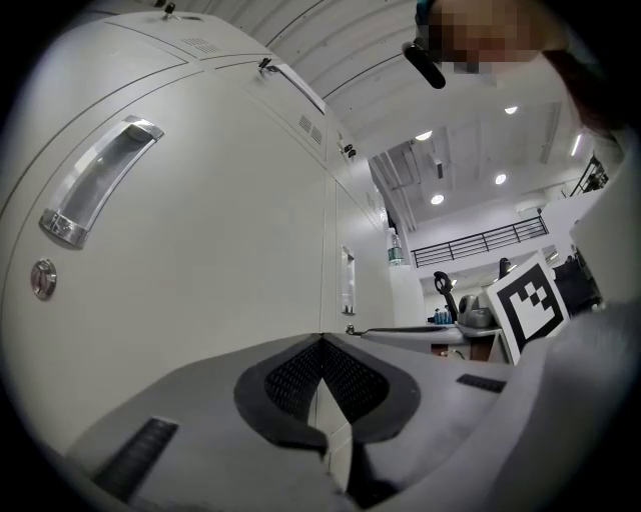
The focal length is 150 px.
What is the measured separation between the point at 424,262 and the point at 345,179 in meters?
6.50

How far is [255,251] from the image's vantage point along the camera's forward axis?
12.2 centimetres

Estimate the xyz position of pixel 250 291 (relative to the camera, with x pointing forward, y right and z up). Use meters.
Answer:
(0.110, -0.055, -0.027)

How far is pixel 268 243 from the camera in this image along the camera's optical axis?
13.5cm

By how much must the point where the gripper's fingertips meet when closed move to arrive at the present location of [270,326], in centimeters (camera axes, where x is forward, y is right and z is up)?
(0.6, -5.0, -0.4)

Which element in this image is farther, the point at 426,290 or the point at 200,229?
the point at 426,290

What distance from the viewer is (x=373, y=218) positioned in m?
0.44

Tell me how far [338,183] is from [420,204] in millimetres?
6284

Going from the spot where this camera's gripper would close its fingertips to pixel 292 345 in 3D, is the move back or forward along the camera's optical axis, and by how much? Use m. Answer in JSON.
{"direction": "back", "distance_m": 0.020}

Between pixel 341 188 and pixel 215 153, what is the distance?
244 mm

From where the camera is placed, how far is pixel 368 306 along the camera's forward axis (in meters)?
0.27

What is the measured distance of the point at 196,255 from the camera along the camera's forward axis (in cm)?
8.5

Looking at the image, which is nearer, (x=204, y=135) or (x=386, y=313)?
(x=204, y=135)

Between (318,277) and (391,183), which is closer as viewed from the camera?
(318,277)

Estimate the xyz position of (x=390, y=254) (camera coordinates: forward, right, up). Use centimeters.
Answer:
(62.5, 29.8, 1.2)

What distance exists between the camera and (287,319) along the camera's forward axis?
5.13 inches

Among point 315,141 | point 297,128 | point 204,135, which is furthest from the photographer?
point 315,141

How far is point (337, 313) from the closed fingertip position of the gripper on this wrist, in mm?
83

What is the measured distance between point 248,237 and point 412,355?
0.455 ft

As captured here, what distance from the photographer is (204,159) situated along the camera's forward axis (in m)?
0.10

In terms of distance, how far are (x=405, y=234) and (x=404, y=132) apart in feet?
16.32

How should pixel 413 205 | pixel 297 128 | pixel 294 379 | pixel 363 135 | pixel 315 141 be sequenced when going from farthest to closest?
pixel 413 205 → pixel 363 135 → pixel 315 141 → pixel 297 128 → pixel 294 379

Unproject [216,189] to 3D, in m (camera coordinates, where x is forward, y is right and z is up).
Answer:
(0.103, -0.086, 0.056)

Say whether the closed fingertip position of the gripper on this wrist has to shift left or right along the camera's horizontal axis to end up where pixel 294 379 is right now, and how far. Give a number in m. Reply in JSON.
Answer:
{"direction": "left", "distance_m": 0.023}

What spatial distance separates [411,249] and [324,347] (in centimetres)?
689.3

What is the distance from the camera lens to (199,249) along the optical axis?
8.7 centimetres

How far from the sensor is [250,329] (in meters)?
0.10
